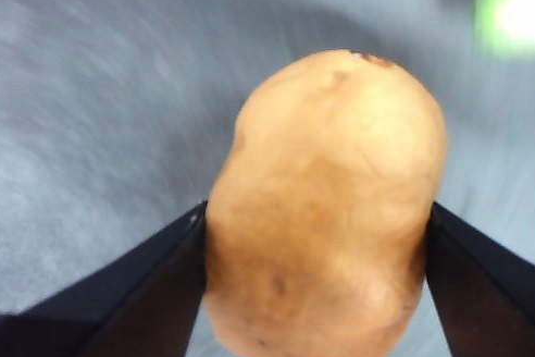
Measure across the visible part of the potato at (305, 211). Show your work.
True span ≈ 5.1 cm
Edge pixels: (210, 194), (424, 233)
Span in pixels = √((424 - 210)² + (233 - 194)²) = 218 px
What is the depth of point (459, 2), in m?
0.167
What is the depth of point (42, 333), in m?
0.063
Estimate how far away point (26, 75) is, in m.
0.193
